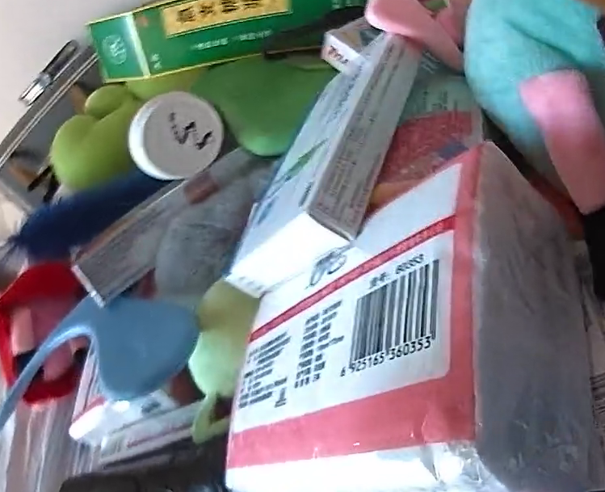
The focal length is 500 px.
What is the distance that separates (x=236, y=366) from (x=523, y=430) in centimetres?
13.2

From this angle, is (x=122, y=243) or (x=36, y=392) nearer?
(x=122, y=243)

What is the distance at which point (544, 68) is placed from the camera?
117 mm

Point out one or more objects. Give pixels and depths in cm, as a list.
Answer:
- tissue pack (388, 366): 10.4 cm

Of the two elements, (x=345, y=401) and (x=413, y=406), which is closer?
(x=413, y=406)

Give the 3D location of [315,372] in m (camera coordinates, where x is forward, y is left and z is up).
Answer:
(0.130, -0.003, -0.033)

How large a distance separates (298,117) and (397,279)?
0.160 meters

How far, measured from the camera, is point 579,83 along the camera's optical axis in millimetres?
112

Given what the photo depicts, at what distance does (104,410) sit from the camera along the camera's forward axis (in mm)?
241

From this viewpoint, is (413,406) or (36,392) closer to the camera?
(413,406)

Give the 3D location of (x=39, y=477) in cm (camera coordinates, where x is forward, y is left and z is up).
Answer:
(34.1, 22.8, -17.5)

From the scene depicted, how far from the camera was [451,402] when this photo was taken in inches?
3.32

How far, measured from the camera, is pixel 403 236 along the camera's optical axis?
124 mm

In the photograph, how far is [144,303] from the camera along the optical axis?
0.250m

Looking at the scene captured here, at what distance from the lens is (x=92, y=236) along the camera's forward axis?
0.390 metres

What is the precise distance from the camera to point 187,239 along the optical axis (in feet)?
0.829

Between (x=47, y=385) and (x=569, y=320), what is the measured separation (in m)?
0.383

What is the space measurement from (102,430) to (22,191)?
47.4 cm
